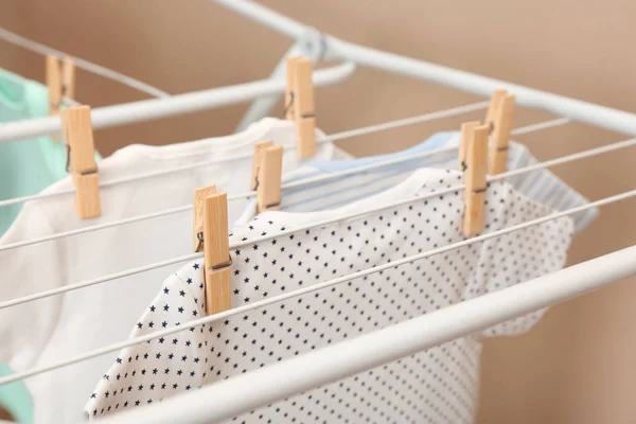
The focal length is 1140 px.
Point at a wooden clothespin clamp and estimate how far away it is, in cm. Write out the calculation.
Pixel: (213, 246)
Endpoints: (208, 187), (218, 312)
Apparent size = √((218 - 208)² + (312 - 187)²) = 125 px
True size ≈ 7.2 cm
Distance from the camera = focal length × true size / apparent size = 1140 × 7.2 / 125 = 65.7 cm
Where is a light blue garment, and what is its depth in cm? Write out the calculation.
Pixel: (403, 170)
Endpoints: (247, 208), (581, 195)
Apparent size = √((581 - 247)² + (208 - 195)²) = 334 px
True size ≈ 23.3 cm
Distance from the camera = focal length × true size / apparent size = 1140 × 23.3 / 334 = 79.5 cm
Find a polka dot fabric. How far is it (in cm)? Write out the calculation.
Pixel: (343, 305)
Endpoints: (98, 386), (568, 242)
Apparent size = √((568 - 98)² + (386 - 242)²) = 492 px
True size ≈ 32.0 cm
Distance from the camera = focal length × true size / apparent size = 1140 × 32.0 / 492 = 74.1 cm
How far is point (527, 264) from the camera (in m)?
0.830
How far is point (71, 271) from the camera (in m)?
0.767
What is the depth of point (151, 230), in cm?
78.7
